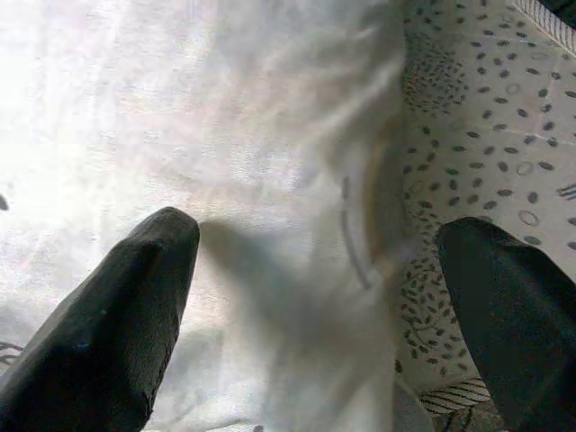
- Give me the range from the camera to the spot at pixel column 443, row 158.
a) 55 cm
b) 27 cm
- b
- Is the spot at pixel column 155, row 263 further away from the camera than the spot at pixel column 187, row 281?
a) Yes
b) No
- b
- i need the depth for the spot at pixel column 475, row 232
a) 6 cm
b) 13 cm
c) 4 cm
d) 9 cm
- d
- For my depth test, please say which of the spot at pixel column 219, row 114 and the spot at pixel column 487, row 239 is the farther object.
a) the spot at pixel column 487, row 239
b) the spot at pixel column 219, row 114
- b
